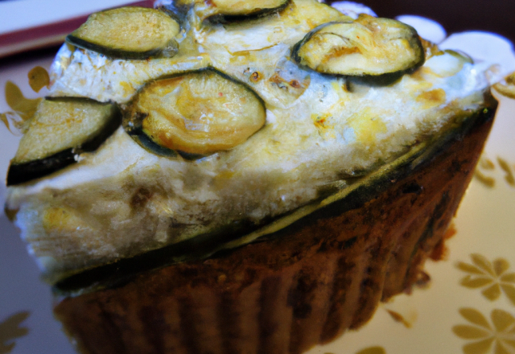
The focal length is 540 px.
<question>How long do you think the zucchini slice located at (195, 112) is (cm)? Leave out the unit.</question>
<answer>3.3</answer>
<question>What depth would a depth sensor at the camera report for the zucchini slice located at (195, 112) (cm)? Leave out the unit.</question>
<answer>12.7</answer>
